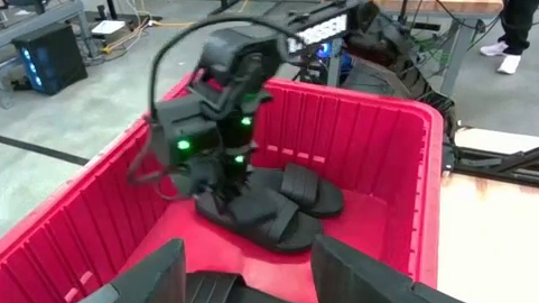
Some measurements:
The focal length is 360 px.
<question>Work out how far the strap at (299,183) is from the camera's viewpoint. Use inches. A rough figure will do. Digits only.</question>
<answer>26</answer>
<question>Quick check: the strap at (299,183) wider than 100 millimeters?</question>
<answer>no</answer>
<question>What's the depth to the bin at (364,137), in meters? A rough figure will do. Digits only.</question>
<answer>0.61</answer>
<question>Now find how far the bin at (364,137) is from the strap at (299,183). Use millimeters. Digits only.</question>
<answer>136</answer>
